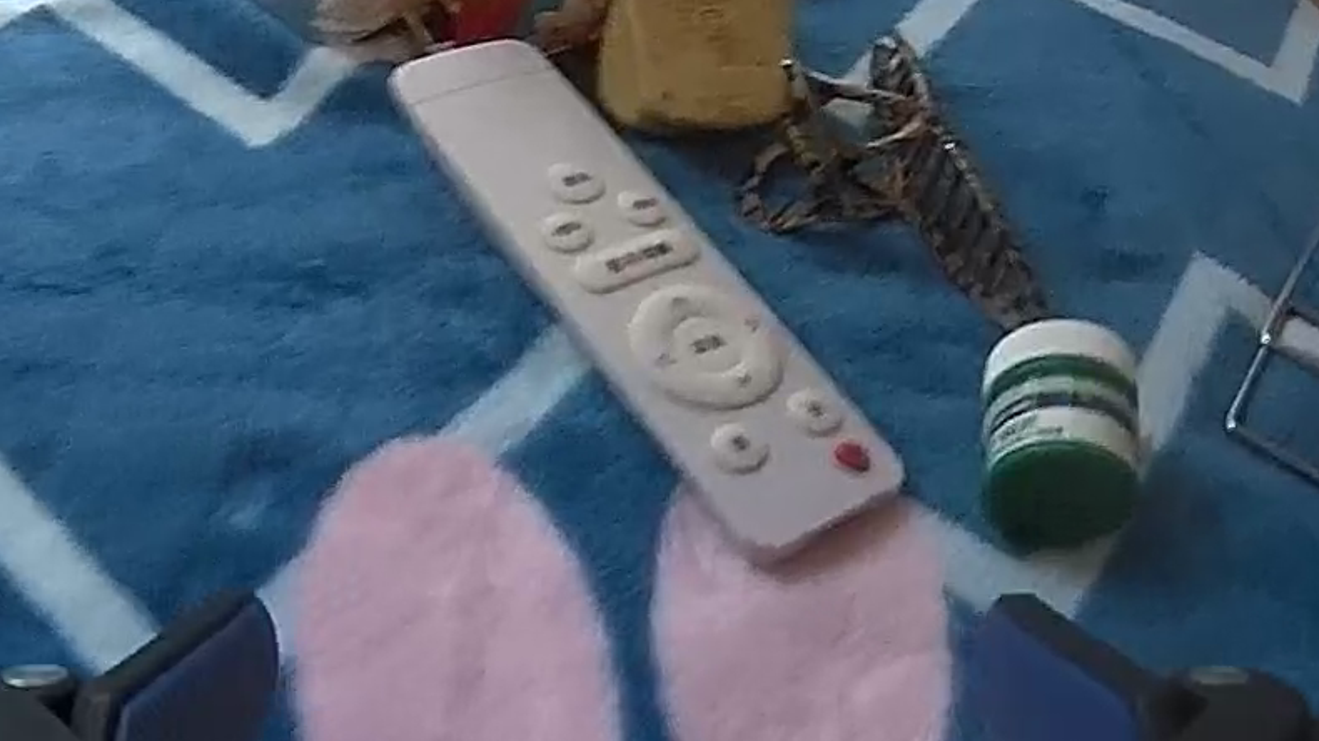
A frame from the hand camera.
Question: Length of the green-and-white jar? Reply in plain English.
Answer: My estimate is 4.3 cm.

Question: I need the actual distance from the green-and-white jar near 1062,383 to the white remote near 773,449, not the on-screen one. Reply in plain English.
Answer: Roughly 5.6 cm.

